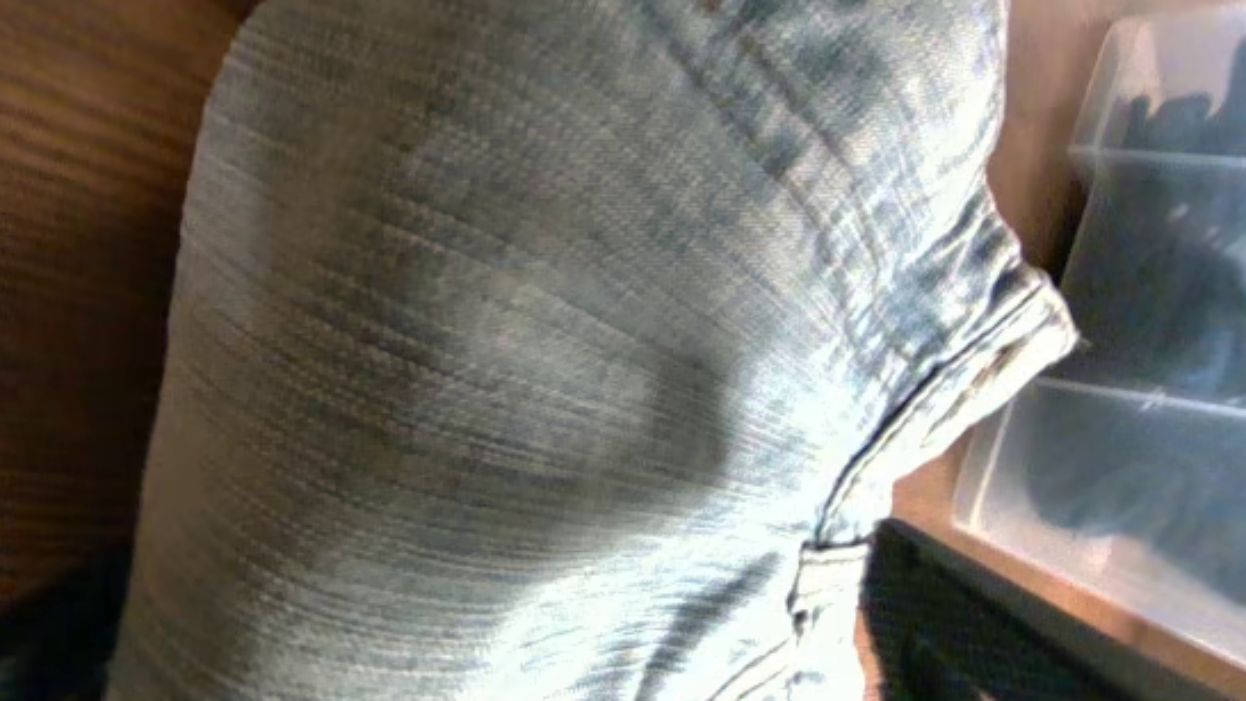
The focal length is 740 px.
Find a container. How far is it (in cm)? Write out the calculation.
Location: (1107, 480)
Opposite edges: (1105, 42), (1105, 597)
Size in pixels = 597 - 42 = 555 px
True size ≈ 23.6 cm
Depth = focal length · true size / size in pixels = 740 · 23.6 / 555 = 31.5 cm
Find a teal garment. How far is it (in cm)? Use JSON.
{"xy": [610, 295], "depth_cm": 6.9}
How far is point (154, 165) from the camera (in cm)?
8.8
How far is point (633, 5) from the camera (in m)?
0.063
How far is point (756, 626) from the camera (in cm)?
12.7
